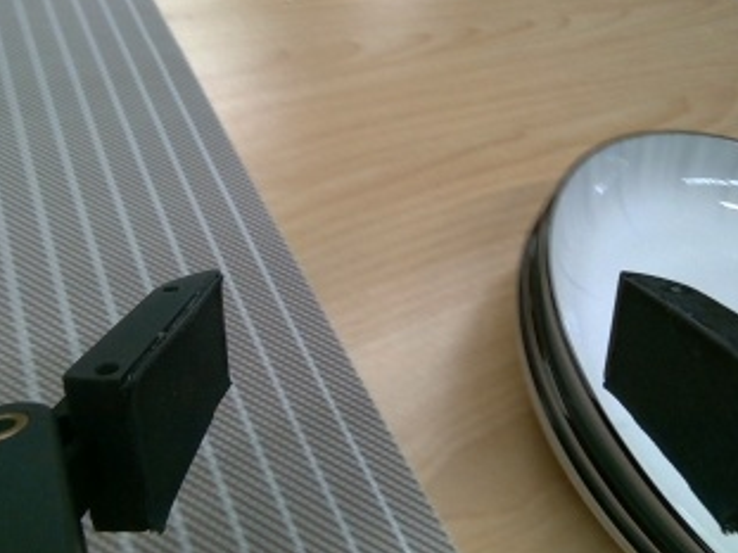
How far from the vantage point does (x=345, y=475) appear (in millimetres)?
148

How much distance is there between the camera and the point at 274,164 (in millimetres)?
219

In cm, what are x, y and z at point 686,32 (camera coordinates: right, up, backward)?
(23.9, 18.3, -38.0)

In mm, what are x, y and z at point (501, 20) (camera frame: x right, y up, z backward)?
(88, 170, -338)

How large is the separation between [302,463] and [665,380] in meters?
0.10

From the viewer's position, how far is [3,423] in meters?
0.06

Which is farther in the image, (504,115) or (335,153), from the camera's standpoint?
(504,115)

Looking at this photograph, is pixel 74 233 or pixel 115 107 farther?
pixel 115 107

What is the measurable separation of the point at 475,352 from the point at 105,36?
230 mm

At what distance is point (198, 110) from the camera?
23.0cm

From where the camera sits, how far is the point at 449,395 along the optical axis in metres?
0.17

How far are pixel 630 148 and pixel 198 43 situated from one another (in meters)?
0.21

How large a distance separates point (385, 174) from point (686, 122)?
0.668 feet

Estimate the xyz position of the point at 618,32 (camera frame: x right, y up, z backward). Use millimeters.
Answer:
(176, 172, -359)

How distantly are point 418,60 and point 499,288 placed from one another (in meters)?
0.16

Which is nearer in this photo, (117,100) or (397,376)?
(397,376)

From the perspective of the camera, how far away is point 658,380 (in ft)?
0.27

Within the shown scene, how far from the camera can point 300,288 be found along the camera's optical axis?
0.18 metres

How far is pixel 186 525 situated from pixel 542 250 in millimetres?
123

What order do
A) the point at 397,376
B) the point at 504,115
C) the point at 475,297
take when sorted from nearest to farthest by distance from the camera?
the point at 397,376 → the point at 475,297 → the point at 504,115

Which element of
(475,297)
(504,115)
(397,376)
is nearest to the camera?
(397,376)

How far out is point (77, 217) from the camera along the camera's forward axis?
185mm

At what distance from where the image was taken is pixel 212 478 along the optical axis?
0.14 meters
